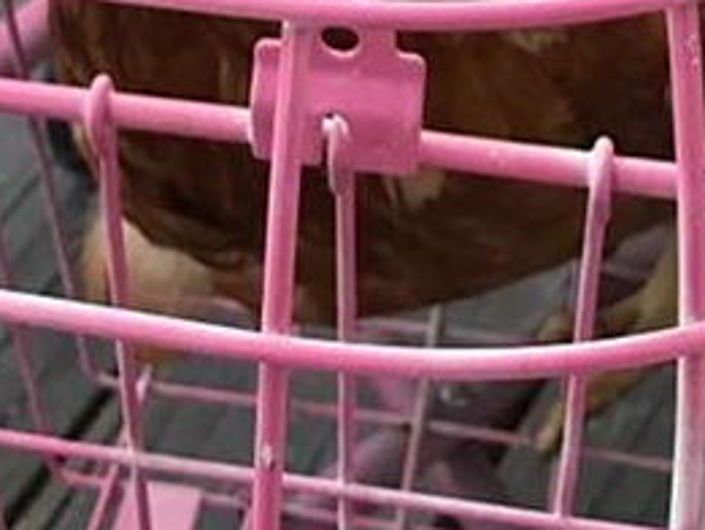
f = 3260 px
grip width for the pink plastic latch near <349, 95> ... 3.1 centimetres
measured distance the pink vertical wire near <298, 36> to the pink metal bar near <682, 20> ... 7.0 centimetres
